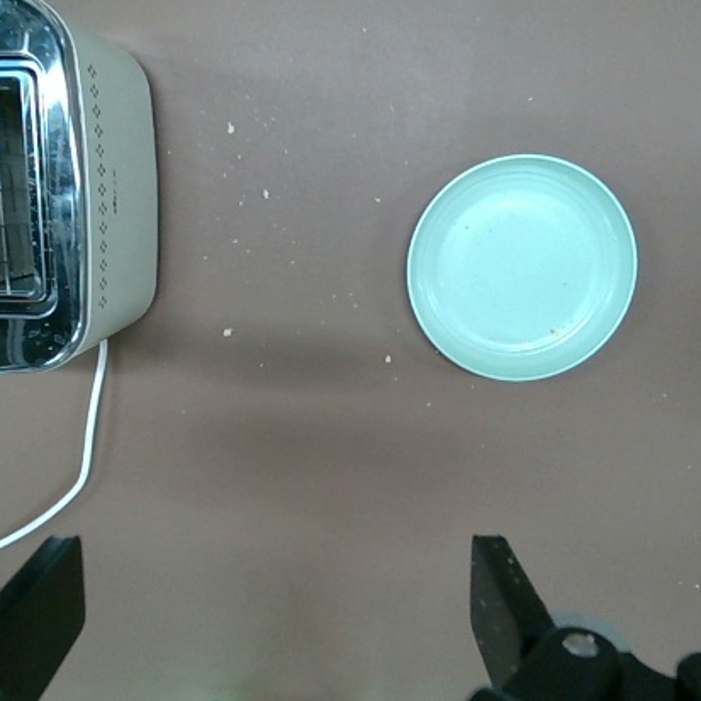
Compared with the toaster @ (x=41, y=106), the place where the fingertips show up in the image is lower.
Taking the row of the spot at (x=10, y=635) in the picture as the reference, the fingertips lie above it.
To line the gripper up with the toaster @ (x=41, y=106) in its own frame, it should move 6.5 inches left and 6.4 inches up.
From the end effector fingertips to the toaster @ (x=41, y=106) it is 13.7 inches.
